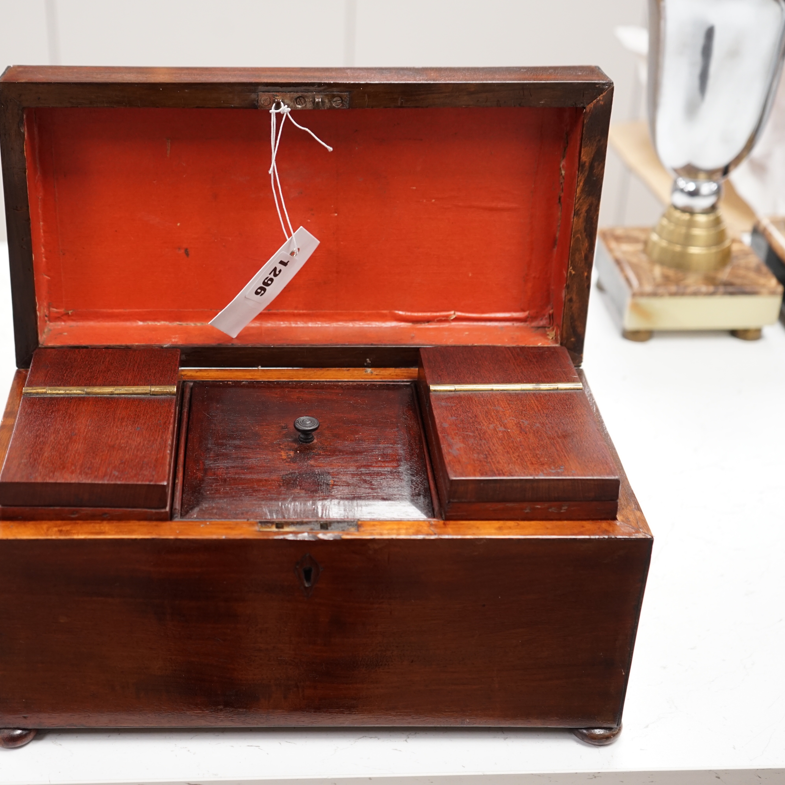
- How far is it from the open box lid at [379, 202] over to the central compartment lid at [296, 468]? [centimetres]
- Roughly 15.6 cm in a straight line.
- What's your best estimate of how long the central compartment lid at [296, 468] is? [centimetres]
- It comes to about 11.7 cm.
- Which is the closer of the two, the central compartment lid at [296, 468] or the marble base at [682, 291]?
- Should be the central compartment lid.
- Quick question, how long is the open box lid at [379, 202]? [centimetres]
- around 30.2 cm
